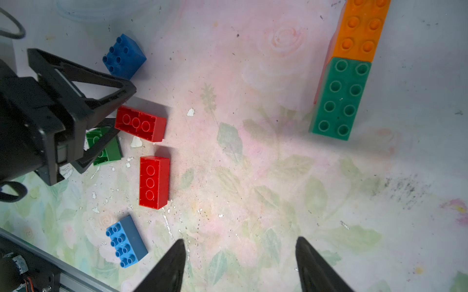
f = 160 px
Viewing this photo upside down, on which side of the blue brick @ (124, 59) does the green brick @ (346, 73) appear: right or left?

left

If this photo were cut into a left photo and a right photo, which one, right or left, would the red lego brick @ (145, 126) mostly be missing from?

right

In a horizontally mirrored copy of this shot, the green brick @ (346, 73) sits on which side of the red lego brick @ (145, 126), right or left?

left

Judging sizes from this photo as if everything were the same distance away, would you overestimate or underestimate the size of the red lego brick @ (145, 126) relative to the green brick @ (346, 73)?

underestimate

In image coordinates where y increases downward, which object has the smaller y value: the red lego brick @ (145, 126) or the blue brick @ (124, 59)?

the blue brick

